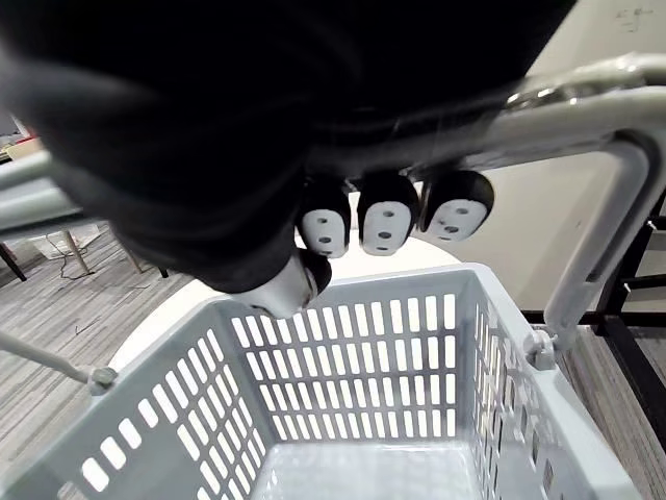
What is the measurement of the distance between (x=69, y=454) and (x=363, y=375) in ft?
0.73

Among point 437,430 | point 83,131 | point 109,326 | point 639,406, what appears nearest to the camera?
point 83,131

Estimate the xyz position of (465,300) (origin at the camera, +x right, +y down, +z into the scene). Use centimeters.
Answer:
(10.6, 2.9, 23.8)

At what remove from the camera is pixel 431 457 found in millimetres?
304

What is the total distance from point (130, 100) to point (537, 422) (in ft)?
0.54

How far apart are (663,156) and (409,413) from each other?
29.9 centimetres

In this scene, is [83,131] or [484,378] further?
[484,378]

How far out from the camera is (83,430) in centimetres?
17.4

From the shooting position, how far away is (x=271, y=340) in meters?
0.30

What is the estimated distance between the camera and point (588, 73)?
6.3 centimetres

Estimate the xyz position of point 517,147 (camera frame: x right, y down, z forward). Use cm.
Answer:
(4.1, -2.4, 6.7)

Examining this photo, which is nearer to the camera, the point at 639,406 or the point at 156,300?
the point at 639,406

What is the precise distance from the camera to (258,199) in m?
0.06

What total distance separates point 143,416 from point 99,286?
2.01m

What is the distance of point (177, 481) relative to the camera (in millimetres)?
226

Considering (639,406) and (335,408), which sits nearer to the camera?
(335,408)

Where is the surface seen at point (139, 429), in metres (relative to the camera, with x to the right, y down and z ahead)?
(-0.122, 0.110, 0.206)

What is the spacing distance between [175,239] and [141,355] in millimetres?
214

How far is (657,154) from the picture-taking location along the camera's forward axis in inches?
2.61

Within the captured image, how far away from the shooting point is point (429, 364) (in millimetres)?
278

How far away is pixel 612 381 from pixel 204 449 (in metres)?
1.01

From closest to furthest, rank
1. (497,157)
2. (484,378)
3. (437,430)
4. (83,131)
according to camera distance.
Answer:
(83,131) → (497,157) → (484,378) → (437,430)

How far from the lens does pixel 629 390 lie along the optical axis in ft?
2.54
